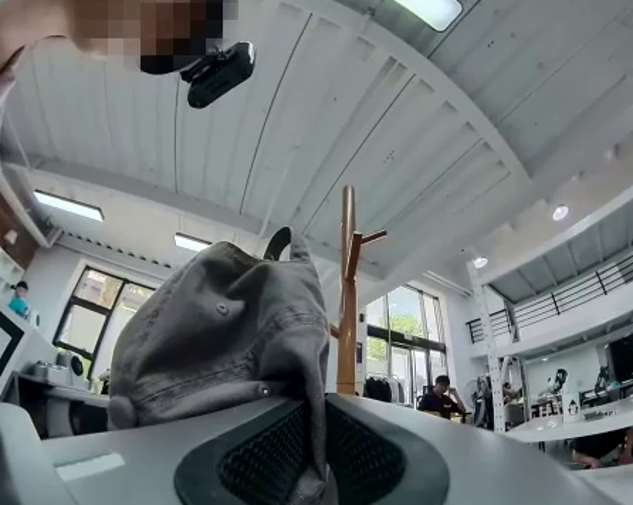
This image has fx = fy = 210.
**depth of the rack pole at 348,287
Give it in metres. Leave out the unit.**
0.40

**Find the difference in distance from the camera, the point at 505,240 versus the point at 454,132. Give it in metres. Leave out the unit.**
2.70

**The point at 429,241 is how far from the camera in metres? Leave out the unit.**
2.23

